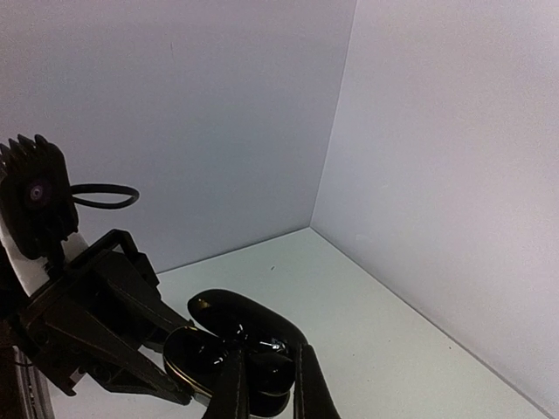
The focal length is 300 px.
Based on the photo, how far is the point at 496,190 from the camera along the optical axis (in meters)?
0.433

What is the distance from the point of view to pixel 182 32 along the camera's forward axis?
1.309ft

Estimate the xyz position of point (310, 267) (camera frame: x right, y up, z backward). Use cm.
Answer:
(8.7, -13.5, -69.4)

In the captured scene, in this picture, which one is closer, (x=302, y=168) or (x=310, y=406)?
(x=310, y=406)

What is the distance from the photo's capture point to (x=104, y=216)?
18.33 inches

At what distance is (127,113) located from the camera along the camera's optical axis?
41.3 centimetres

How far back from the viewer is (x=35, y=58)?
283 millimetres

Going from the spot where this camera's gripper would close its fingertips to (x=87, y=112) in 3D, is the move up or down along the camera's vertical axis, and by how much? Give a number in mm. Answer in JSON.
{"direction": "up", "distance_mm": 197}

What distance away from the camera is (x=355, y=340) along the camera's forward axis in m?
0.518

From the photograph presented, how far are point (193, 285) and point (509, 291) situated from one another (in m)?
0.631

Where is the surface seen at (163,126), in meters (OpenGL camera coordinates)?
(-0.181, 0.139, -0.461)

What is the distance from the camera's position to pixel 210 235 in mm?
640

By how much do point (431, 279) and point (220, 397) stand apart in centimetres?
63.5

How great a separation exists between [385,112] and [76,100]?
57.7cm

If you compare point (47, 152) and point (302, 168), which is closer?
point (47, 152)

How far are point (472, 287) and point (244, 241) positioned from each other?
524 mm

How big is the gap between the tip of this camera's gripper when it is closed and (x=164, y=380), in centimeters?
5.0

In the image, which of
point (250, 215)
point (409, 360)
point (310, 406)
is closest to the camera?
point (310, 406)

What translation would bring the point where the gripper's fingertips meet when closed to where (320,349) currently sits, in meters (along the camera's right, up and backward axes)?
(0.086, -0.198, -0.401)

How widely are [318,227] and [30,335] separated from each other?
30.06 inches

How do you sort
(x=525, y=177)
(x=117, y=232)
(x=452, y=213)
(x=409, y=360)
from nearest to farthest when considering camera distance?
(x=117, y=232)
(x=525, y=177)
(x=409, y=360)
(x=452, y=213)

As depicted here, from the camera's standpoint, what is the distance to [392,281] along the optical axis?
66.7 centimetres

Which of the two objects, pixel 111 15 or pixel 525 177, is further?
pixel 525 177

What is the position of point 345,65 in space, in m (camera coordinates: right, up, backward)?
(0.168, 0.339, -0.634)

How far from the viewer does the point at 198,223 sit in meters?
0.605

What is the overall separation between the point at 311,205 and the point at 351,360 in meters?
0.437

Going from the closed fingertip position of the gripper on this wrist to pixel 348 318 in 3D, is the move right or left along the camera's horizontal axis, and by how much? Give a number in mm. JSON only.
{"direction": "right", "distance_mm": 153}
